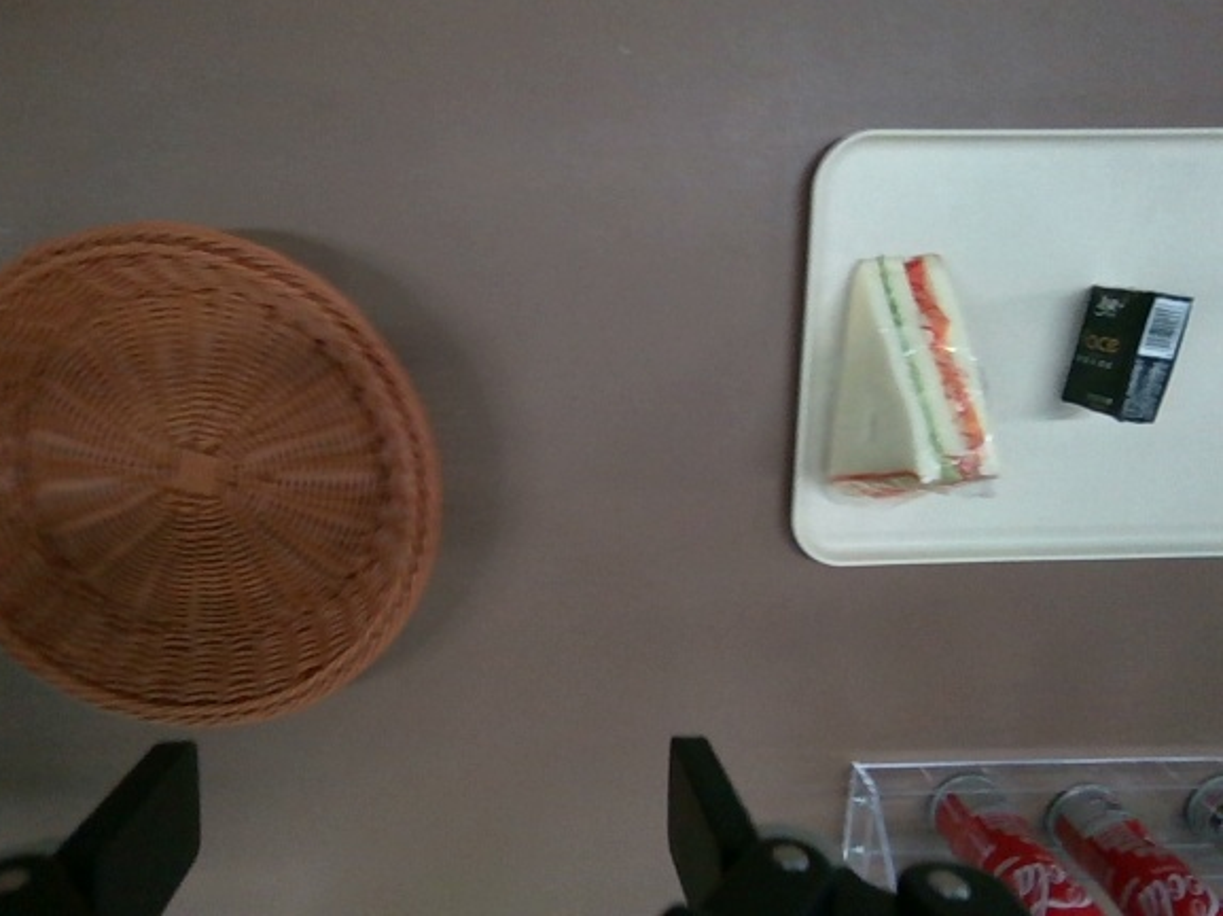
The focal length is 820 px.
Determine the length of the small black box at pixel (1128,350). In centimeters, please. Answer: close to 7.1 cm
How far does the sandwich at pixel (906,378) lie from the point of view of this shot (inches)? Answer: The sandwich at pixel (906,378) sits about 18.1 in away.
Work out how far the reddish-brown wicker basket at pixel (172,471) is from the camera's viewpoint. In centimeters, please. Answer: Around 50.0 cm.
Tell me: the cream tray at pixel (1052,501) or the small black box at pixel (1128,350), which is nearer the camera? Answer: the small black box
